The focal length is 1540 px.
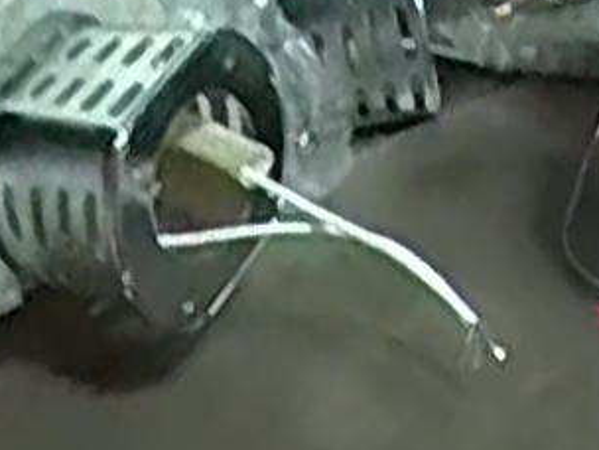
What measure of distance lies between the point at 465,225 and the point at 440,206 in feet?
0.036

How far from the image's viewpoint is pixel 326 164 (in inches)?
15.10

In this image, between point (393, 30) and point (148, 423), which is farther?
point (393, 30)

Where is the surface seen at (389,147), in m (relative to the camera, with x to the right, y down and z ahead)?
(0.023, -0.020, 0.396)

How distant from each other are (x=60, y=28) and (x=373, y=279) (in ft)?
0.298

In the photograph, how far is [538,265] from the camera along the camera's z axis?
34.9 cm

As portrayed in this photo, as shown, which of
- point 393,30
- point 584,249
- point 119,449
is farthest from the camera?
point 393,30

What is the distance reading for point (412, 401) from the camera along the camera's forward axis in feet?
1.072

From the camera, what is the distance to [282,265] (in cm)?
36.3

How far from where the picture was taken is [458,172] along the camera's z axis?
38.6 centimetres

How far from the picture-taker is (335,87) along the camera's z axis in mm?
393

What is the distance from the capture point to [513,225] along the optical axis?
364mm

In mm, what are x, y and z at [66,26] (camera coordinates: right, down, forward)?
(-49, -42, 332)

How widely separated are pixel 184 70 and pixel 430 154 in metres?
0.108

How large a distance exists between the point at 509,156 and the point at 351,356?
0.079m

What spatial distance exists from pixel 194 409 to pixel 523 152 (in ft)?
0.380

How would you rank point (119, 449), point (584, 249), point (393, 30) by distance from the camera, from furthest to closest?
point (393, 30), point (584, 249), point (119, 449)

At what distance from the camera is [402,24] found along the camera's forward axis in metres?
0.395

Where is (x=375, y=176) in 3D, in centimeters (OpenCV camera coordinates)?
(1.9, -1.2, 38.7)

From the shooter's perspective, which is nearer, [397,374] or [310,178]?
[397,374]

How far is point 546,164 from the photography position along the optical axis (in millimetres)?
384

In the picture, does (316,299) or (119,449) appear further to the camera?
(316,299)

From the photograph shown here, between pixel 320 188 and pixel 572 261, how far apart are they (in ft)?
0.222
